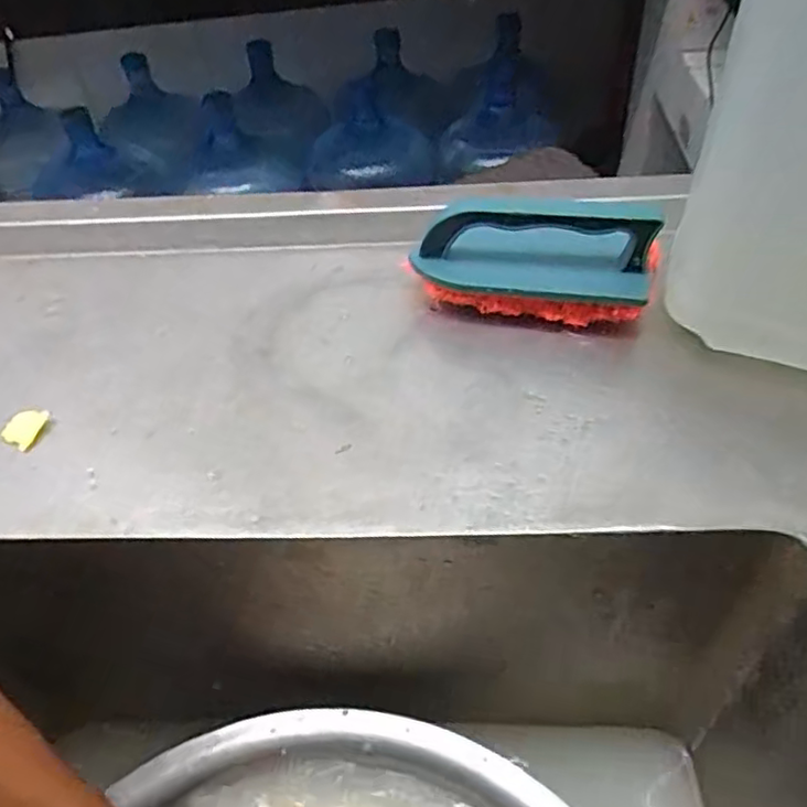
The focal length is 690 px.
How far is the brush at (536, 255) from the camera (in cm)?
38.2
